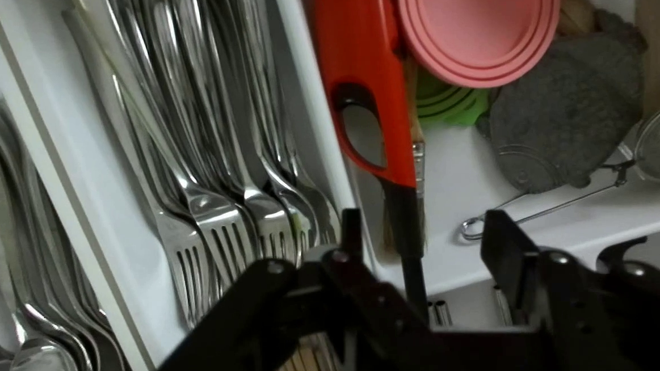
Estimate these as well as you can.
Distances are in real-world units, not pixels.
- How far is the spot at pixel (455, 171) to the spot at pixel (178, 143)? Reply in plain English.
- 15.7cm or so.
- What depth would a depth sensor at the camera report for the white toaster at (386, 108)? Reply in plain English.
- I'd need a view that shows the white toaster, and this one doesn't.
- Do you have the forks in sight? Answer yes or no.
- yes
